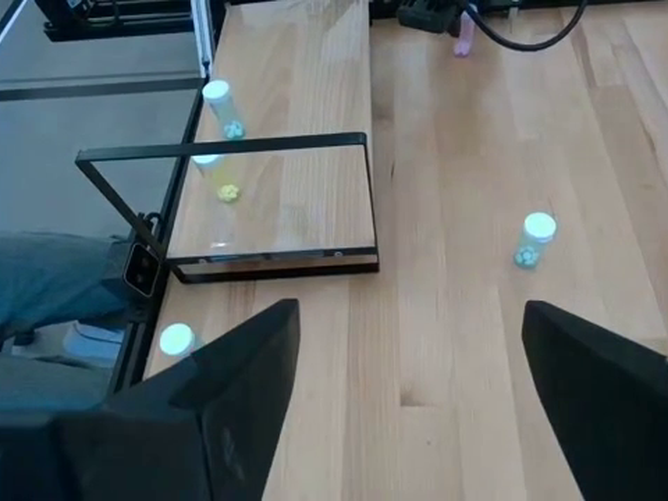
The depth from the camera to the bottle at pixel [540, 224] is 0.39 m.
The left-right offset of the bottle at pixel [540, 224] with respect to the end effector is 0.14 m to the right.
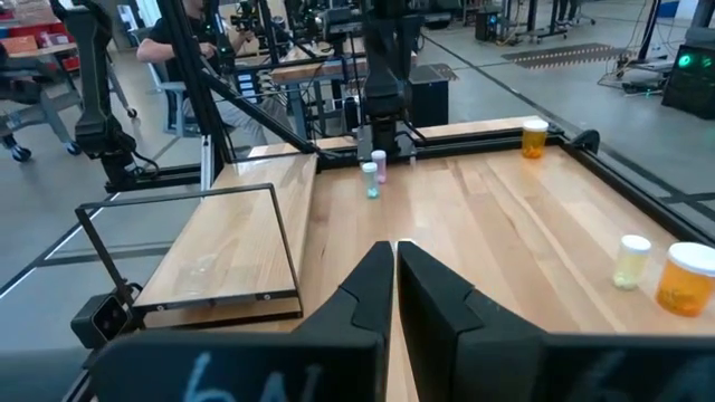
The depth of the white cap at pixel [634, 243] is 0.39 m.
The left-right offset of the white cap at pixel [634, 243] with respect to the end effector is 0.29 m to the right.
